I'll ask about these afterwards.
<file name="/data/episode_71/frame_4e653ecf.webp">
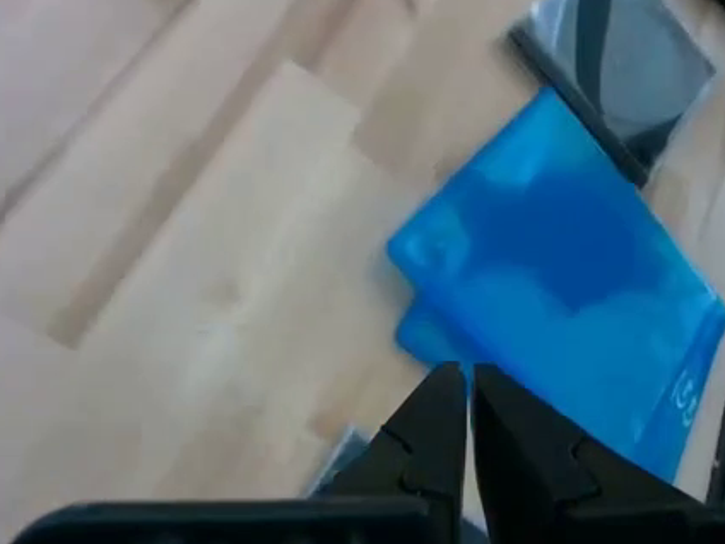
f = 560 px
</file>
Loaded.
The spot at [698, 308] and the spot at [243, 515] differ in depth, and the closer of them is the spot at [243, 515].
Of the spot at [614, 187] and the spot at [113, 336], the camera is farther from the spot at [614, 187].
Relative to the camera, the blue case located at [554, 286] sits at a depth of 10.1 in.
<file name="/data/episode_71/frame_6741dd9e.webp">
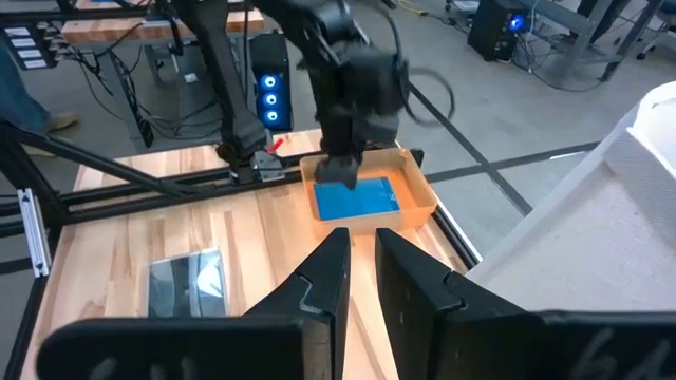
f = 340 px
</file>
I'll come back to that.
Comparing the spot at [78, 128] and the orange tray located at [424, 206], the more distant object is the spot at [78, 128].
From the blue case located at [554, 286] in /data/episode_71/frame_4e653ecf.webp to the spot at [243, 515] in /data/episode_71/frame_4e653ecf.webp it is 9.5 in.
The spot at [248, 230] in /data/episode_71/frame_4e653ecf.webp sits 9.4 in from the camera.
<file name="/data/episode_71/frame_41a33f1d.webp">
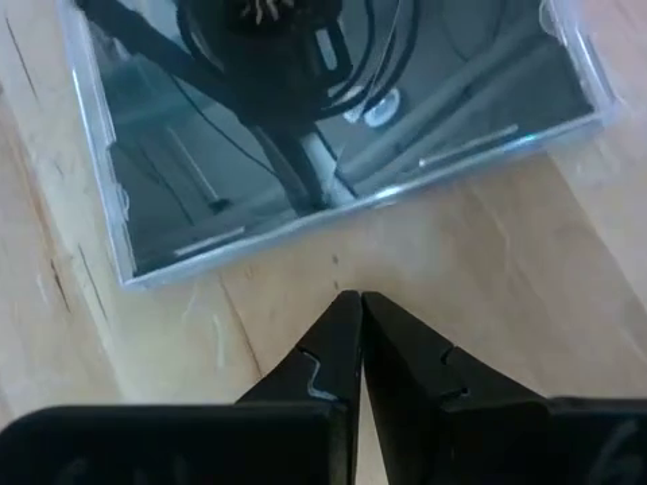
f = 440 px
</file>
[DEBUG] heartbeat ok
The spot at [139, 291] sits 4.4 in from the camera.
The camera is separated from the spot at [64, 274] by 4.5 in.
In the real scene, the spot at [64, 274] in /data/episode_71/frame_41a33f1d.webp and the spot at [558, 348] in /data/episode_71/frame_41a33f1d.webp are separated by 4.7 in, point to point.
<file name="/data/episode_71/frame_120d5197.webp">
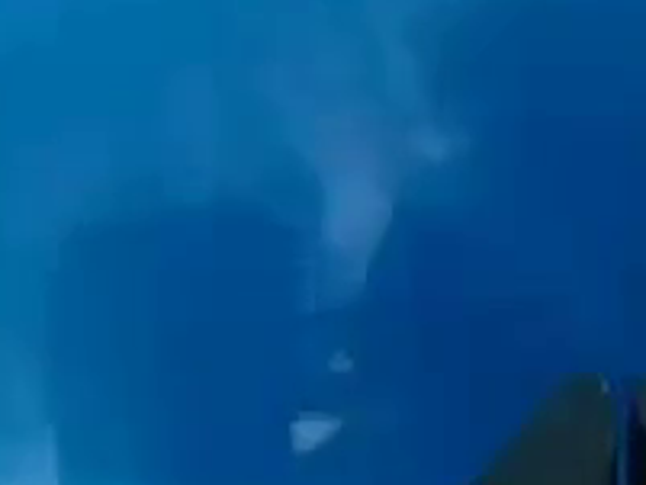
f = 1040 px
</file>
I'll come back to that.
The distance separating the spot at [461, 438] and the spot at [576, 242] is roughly 1.2 in.
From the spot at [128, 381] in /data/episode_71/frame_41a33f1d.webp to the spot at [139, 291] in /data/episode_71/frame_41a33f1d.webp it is 0.9 in.
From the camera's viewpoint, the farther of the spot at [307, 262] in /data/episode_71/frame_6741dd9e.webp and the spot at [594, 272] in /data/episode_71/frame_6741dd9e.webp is the spot at [594, 272] in /data/episode_71/frame_6741dd9e.webp.
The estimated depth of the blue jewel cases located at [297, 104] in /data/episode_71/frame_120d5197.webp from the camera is 5.5 in.
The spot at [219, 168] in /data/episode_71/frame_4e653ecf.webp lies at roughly 9.4 in from the camera.
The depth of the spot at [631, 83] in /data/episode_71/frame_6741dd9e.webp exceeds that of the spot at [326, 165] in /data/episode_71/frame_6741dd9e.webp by 104.1 in.
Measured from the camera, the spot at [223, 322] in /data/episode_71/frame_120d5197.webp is 5.9 in away.
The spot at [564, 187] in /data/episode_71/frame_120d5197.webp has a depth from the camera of 5.2 in.
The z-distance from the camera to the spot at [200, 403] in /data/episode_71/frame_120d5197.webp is 6.0 in.
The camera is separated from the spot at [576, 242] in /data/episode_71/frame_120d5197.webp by 5.3 in.
